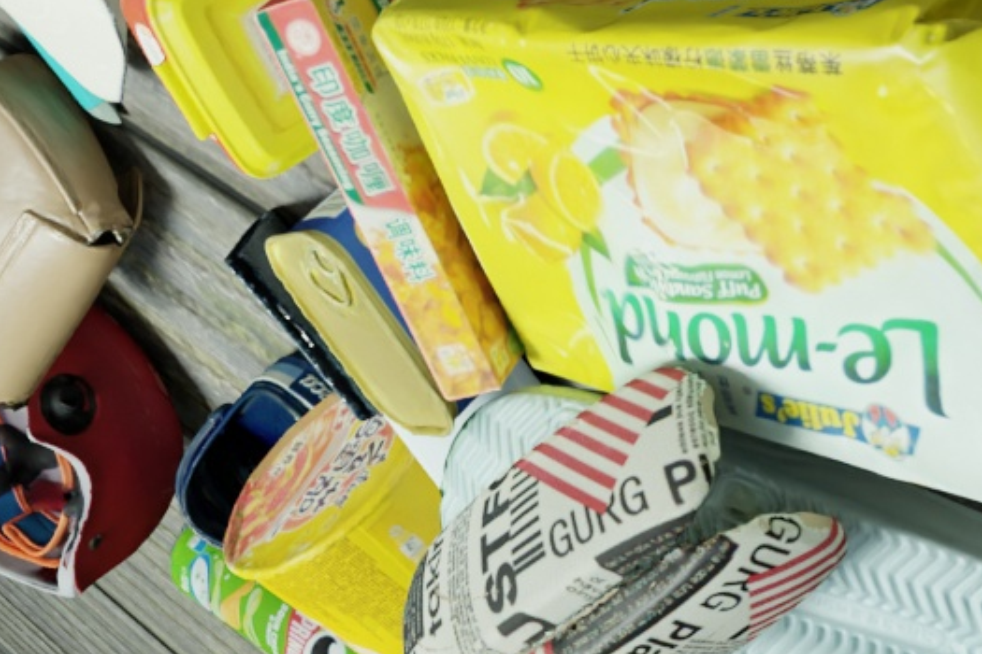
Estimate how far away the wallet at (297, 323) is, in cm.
81.3
